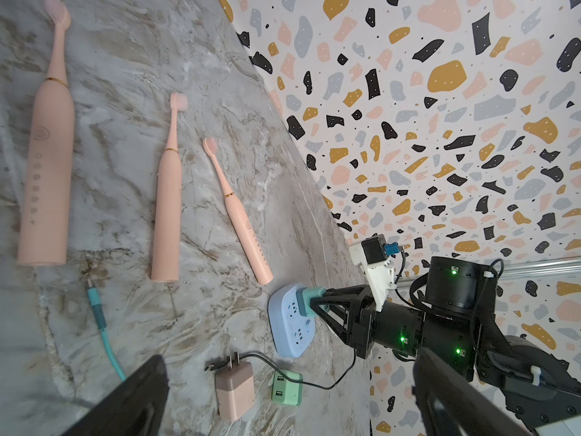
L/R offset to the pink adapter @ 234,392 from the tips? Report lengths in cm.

That's 5.8 cm to the left.

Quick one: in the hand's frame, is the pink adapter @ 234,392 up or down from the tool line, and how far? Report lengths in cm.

It's 18.7 cm down.

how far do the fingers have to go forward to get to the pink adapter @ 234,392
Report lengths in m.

About 0.102 m.

